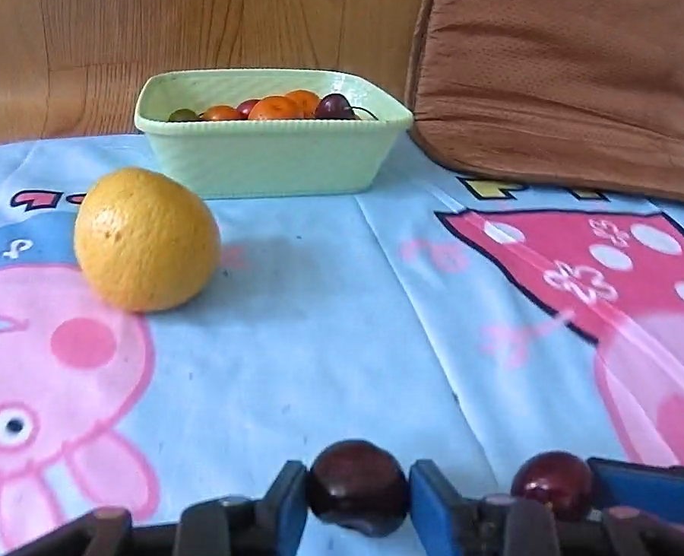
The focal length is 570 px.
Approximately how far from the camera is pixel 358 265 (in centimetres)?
28.9

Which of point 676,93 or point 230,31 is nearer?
point 230,31

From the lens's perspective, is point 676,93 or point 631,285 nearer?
point 631,285

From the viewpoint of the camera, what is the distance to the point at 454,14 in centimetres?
46.8

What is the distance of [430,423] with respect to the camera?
0.205m

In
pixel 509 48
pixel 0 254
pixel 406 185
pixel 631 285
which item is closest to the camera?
pixel 0 254

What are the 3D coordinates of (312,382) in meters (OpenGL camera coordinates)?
(-0.011, -0.041, -0.218)

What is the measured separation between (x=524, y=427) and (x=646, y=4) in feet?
1.651

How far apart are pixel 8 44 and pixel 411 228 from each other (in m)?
0.392

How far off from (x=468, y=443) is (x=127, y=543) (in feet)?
0.472

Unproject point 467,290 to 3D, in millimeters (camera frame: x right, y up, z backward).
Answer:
(62, -6, -277)

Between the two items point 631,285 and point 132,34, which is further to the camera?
point 132,34

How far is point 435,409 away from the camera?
0.694 ft

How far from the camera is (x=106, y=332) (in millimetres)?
229

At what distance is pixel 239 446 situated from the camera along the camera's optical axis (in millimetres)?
188

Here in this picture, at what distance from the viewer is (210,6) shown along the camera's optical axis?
0.441 metres

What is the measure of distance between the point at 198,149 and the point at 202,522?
0.834 ft

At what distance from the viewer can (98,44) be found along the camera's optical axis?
1.429ft

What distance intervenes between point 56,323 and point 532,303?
228 mm

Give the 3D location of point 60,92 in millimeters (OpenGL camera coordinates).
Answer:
(-253, 173, -447)

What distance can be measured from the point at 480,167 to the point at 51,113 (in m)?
0.367

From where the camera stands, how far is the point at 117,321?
23.6 cm

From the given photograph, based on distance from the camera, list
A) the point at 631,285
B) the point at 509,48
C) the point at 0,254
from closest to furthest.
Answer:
the point at 0,254 < the point at 631,285 < the point at 509,48
